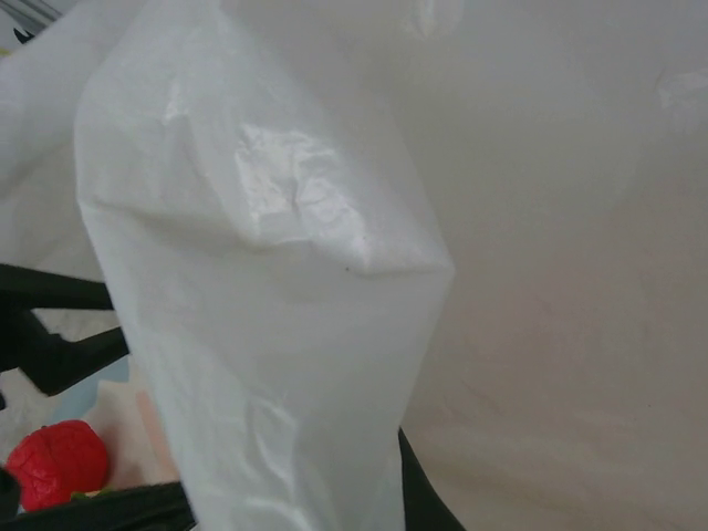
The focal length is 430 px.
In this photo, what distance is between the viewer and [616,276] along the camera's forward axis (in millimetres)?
189

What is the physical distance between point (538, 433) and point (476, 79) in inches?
7.69

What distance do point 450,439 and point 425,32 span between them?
0.250 metres

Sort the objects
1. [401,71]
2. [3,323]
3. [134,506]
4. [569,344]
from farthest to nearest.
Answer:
[401,71]
[569,344]
[3,323]
[134,506]

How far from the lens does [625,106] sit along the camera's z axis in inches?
8.08

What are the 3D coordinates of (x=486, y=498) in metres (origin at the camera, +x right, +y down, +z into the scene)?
(0.057, 0.104, 0.192)

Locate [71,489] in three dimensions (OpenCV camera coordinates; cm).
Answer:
(-20.2, 15.8, 30.2)

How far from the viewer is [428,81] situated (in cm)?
27.3

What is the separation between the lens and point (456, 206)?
0.238m

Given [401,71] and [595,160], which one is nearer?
[595,160]

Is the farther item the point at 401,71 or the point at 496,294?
the point at 401,71

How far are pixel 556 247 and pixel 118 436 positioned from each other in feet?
1.147

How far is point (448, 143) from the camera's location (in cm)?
25.3

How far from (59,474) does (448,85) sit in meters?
0.367

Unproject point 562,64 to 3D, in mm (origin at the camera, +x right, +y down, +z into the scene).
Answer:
(109, -107, 228)

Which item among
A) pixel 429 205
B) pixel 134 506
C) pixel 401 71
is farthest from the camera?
pixel 401 71

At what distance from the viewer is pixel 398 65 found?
0.289 meters

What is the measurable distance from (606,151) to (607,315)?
0.079 meters

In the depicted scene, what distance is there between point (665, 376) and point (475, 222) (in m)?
0.108

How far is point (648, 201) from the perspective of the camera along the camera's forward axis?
190 mm

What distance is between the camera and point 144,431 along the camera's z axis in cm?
32.6

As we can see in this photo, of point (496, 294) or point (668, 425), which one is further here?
point (496, 294)

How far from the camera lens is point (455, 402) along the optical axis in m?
0.210
